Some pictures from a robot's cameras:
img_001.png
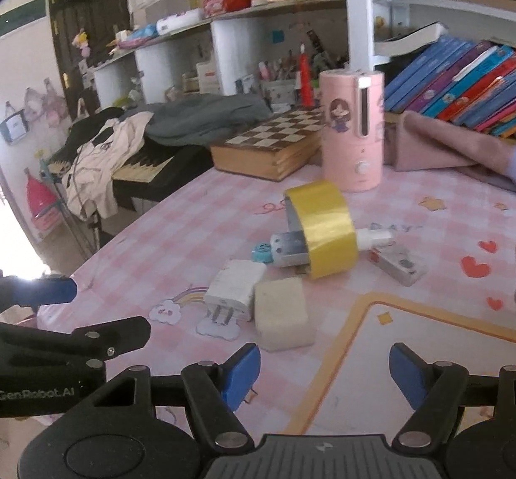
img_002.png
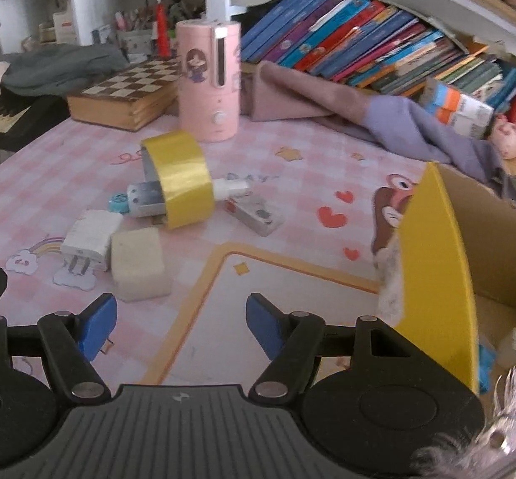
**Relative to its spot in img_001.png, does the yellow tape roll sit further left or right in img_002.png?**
Left

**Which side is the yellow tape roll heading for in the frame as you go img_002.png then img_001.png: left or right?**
Right

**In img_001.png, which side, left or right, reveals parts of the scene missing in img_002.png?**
Left

